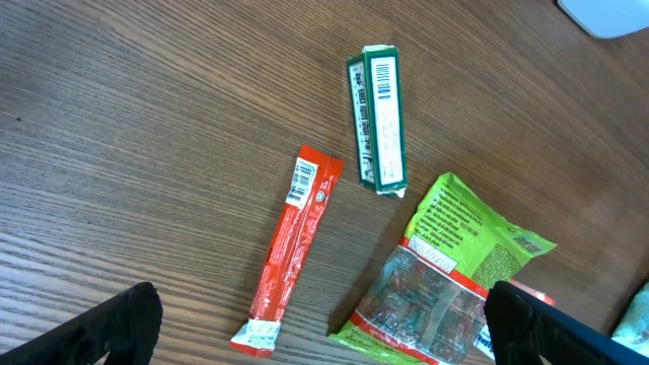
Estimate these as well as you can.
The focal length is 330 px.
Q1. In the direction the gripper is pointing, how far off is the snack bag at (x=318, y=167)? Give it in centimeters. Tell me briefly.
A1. About 14.8 centimeters.

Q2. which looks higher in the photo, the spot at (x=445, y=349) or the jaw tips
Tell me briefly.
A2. In the photo, the jaw tips appear higher than the spot at (x=445, y=349).

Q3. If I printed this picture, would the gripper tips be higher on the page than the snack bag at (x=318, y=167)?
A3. No.

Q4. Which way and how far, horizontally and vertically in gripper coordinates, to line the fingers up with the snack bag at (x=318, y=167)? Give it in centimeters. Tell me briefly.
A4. The gripper should go 0.5 centimeters left and 2.2 centimeters down.

